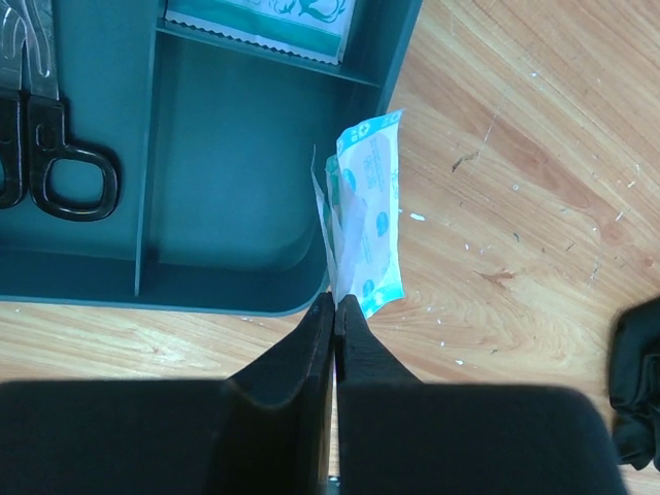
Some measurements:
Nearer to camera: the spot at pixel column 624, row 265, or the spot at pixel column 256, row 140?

the spot at pixel column 256, row 140

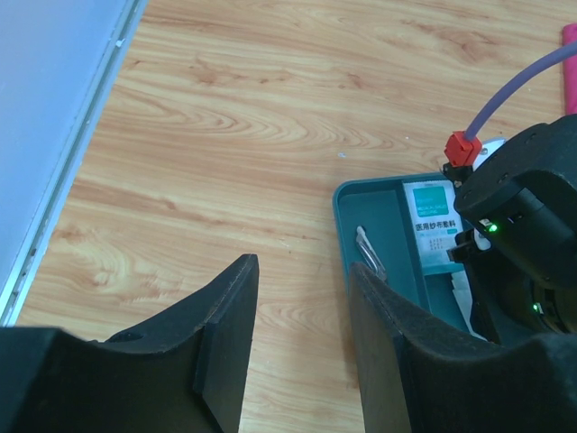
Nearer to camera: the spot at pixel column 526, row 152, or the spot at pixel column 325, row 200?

the spot at pixel column 526, row 152

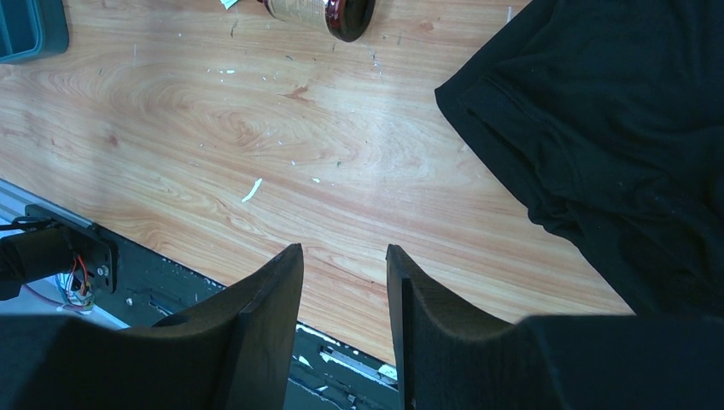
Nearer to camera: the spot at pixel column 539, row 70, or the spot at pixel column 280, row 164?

the spot at pixel column 539, row 70

